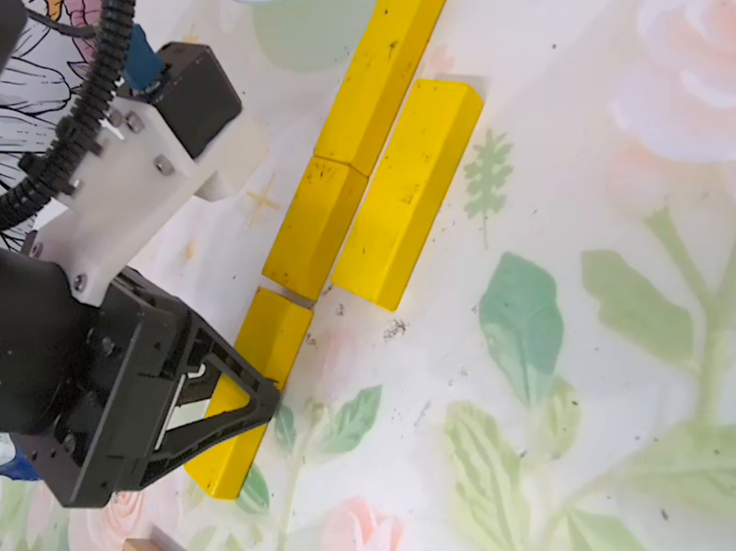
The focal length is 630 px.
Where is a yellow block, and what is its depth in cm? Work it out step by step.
Pixel: (438, 120)
Endpoints: (375, 175), (441, 203)
Span in pixels = sqrt((441 - 375)**2 + (203 - 175)**2) = 72 px
True span ~ 3.2 cm
Distance from the camera = focal length * true span / span in pixels = 630 * 3.2 / 72 = 28.0 cm
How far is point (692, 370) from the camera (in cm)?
18.5
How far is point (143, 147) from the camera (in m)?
0.230
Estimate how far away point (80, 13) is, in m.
0.596
